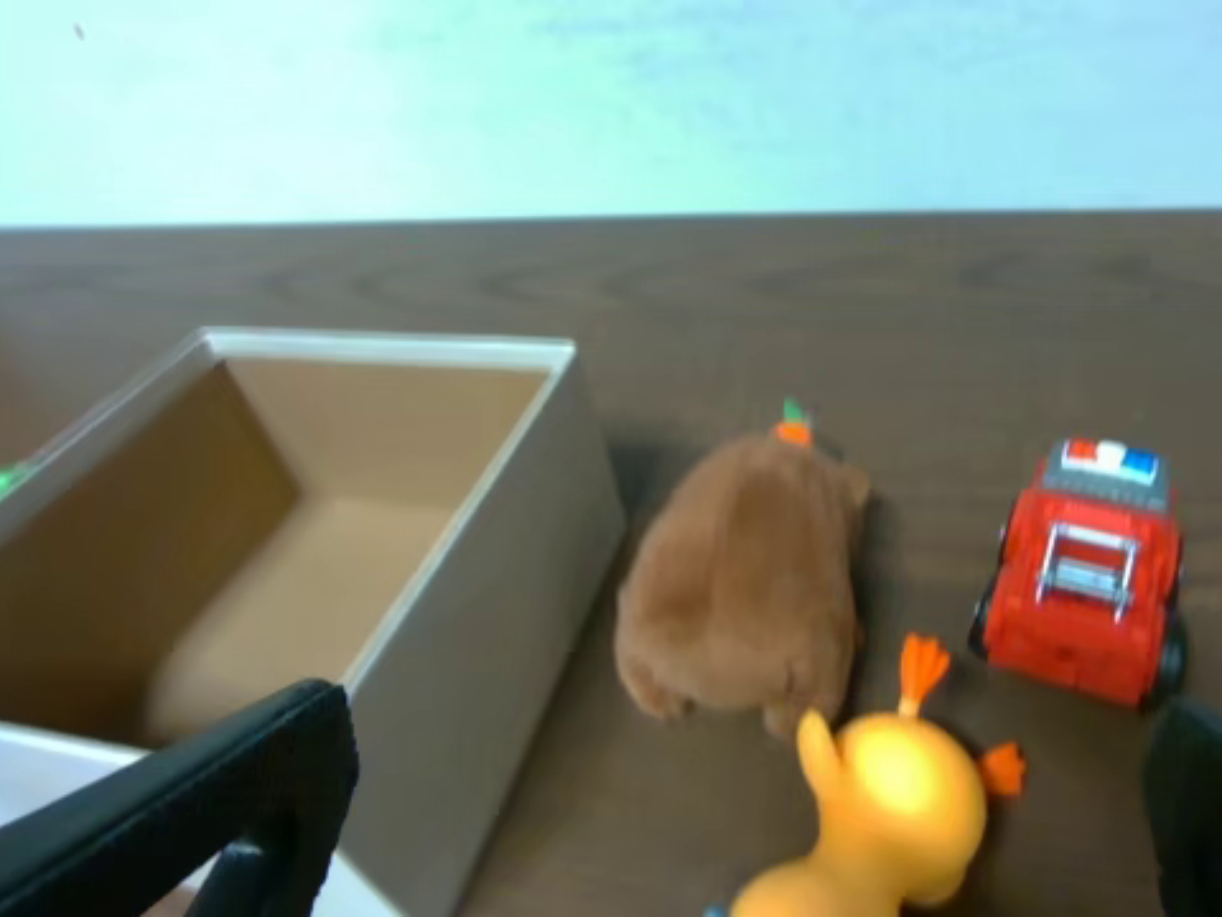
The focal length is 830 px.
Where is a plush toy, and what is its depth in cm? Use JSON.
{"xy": [899, 780], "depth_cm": 23.8}
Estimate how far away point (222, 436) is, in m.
0.374
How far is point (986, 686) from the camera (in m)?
0.304
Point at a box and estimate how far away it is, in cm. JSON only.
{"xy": [322, 510], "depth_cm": 42.5}
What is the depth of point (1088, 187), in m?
0.560
